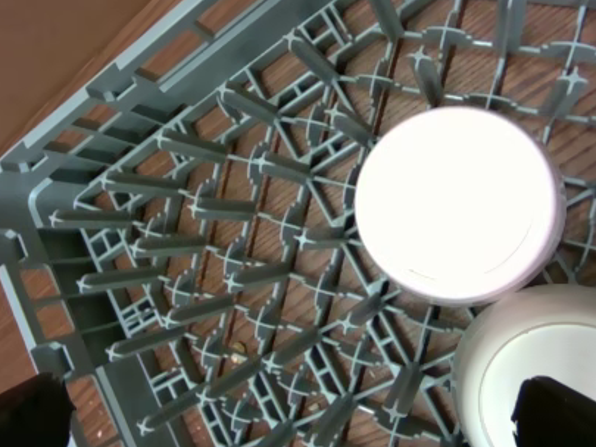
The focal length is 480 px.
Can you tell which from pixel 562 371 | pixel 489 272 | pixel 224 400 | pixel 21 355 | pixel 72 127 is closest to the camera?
pixel 562 371

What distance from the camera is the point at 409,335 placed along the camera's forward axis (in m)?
0.329

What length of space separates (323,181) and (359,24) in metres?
0.117

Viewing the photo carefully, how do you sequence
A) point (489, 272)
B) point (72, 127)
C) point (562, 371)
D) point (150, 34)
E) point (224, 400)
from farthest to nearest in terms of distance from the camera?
1. point (224, 400)
2. point (72, 127)
3. point (150, 34)
4. point (489, 272)
5. point (562, 371)

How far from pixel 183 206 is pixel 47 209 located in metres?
0.115

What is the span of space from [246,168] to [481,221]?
0.648 ft

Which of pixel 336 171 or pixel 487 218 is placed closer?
pixel 487 218

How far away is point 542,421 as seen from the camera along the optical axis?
0.086m

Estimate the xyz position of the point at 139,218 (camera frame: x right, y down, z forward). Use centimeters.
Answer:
(-13.8, -0.5, 41.4)

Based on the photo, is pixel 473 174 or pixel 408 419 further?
pixel 408 419

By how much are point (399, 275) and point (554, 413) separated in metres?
0.171

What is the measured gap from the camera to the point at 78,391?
44.6 cm

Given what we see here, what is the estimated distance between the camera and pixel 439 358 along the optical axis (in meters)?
0.321

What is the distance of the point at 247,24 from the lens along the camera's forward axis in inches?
12.72

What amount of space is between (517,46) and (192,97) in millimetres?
234

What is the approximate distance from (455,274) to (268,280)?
0.463 feet

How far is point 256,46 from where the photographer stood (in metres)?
0.351

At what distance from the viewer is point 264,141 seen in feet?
1.194

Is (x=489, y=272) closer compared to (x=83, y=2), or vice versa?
(x=489, y=272)

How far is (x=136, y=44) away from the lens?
0.303 meters

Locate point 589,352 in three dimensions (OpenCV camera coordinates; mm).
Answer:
(130, 57, 212)

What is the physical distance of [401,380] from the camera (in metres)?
0.300

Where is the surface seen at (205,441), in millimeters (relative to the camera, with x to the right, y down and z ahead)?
(-76, 179, 388)
